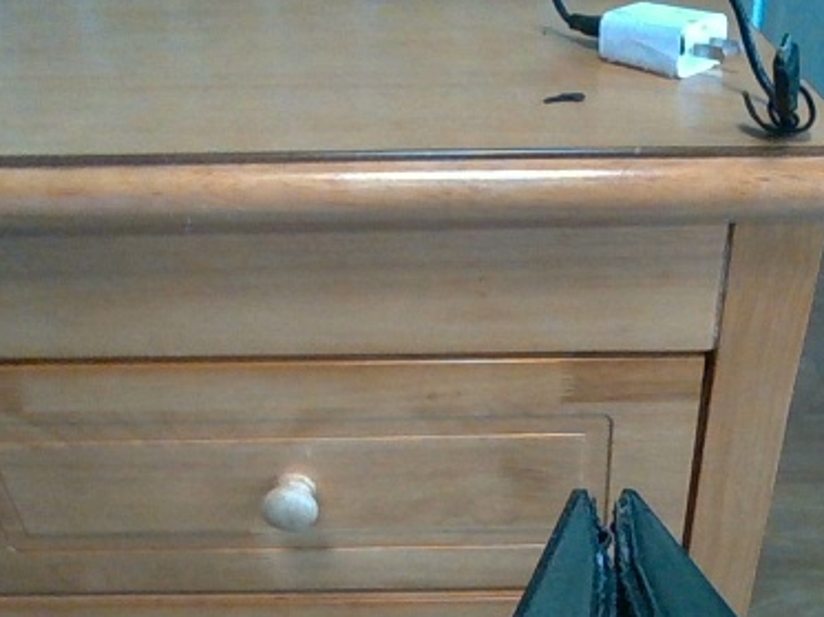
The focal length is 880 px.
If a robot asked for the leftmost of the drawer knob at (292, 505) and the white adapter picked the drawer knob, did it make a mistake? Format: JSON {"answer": "no"}
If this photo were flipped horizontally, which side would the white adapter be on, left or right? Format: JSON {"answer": "left"}
